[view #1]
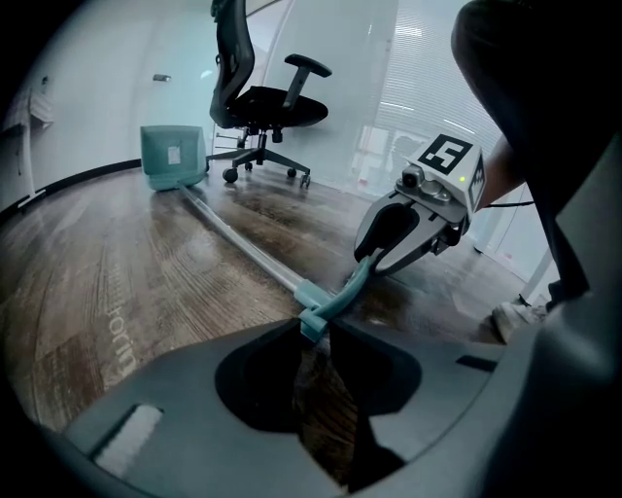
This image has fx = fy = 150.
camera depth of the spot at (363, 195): 95.3 centimetres
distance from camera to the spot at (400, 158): 75.7 centimetres
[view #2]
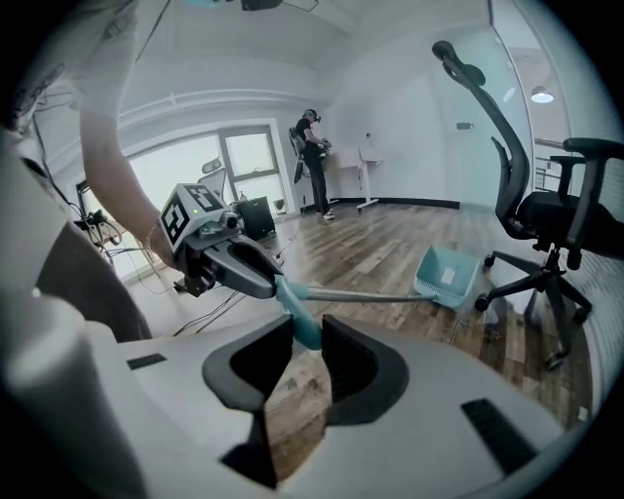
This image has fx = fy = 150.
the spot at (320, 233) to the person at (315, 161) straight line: 124.3 centimetres
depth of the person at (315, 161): 204.9 centimetres
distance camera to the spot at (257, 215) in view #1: 30.9 centimetres
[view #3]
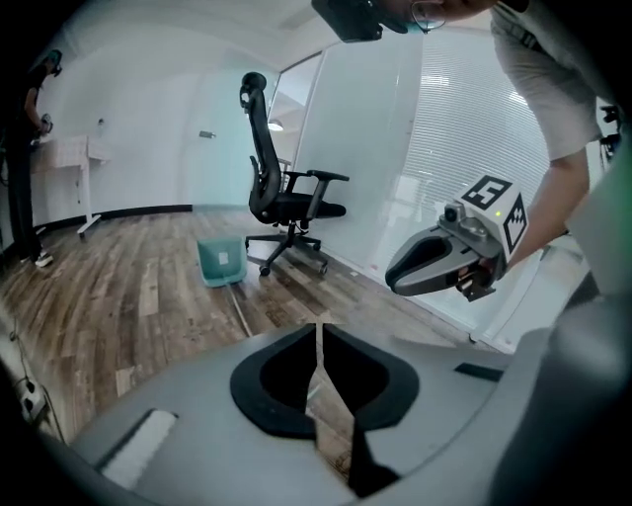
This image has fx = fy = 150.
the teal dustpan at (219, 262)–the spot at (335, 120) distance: 149.3 centimetres
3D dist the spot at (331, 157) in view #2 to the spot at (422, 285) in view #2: 218.7 centimetres
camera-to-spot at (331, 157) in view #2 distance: 208.0 centimetres
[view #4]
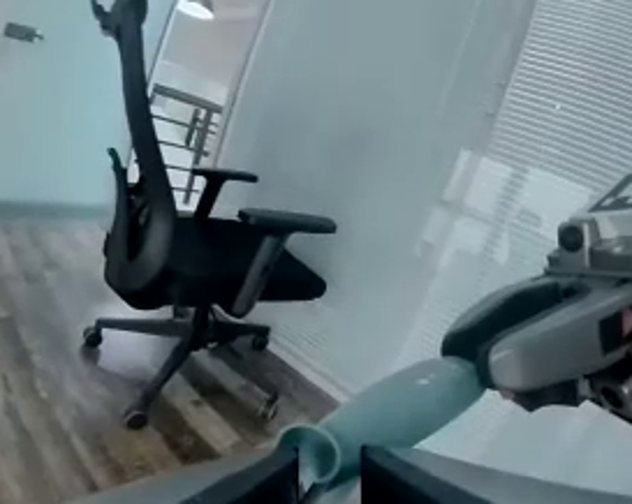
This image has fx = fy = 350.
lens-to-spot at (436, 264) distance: 106.9 centimetres
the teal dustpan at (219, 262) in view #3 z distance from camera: 71.0 centimetres
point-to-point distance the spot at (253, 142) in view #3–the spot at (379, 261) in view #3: 232.0 centimetres
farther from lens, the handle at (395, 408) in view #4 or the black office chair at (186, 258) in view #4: The black office chair
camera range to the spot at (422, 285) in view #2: 55.2 centimetres
